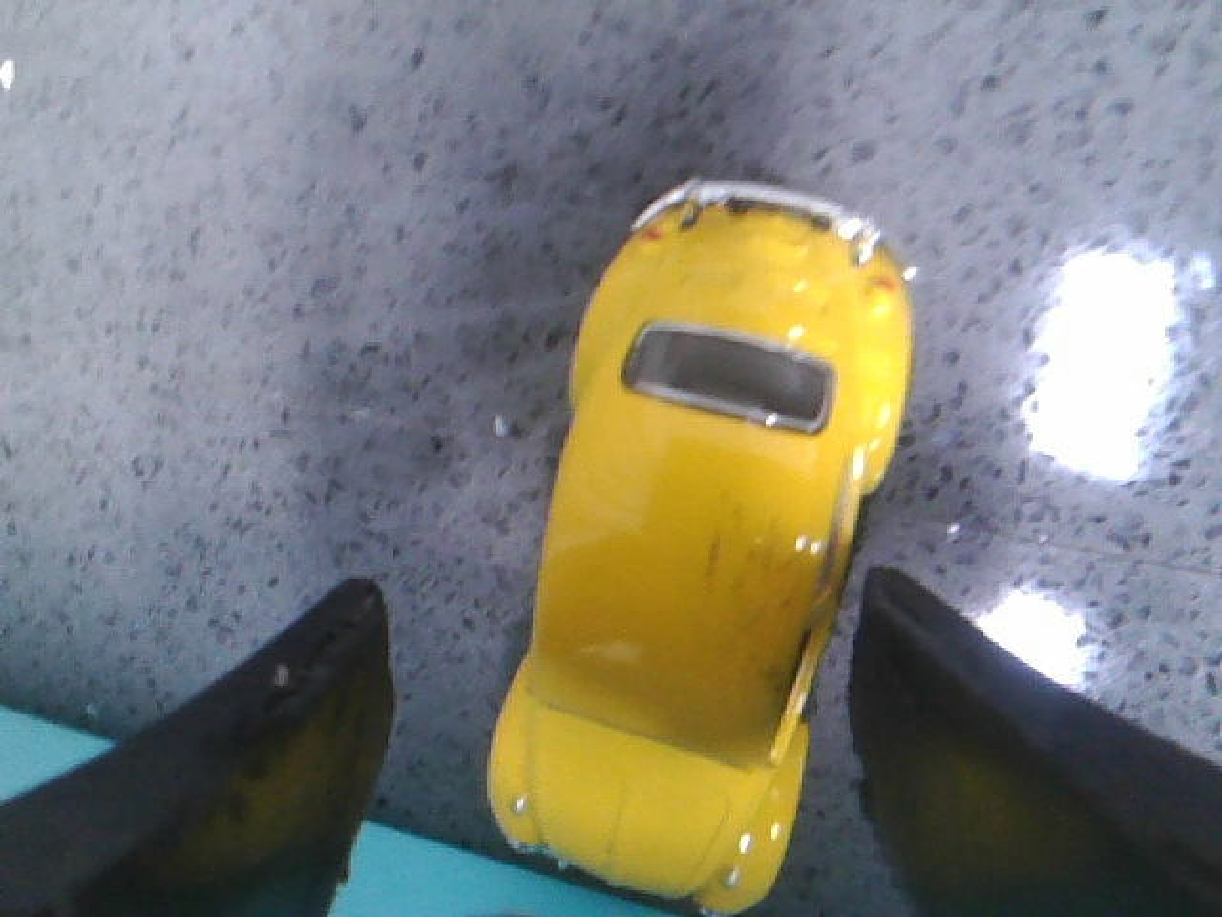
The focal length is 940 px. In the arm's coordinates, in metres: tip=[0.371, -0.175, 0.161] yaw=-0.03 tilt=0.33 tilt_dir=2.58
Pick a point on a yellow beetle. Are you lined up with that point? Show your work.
Yellow beetle: at (739, 381)
Where the gripper would land: (609, 688)
Gap right in the picture ≈ 0.013 m
Gap up in the picture ≈ 0.038 m
Picture right, in the arm's axes = (cos(yaw), sin(yaw)) = (cos(-0.03), sin(-0.03)) = (1.000, -0.030)
Picture up, in the arm's axes = (-sin(yaw), cos(yaw)) = (0.030, 1.000)
Move = gap right * picture right + gap up * picture up = 0.013 * (1.000, -0.030) + 0.038 * (0.030, 1.000) = (0.014, 0.038) m
New position = tip + move = (0.371, -0.175) + (0.014, 0.038) = (0.385, -0.137) m
Length of the move = sqrt(0.014^2 + 0.038^2) = 0.040 m
Lined up (within 0.02 m)? 0.040 >= 0.02, so no
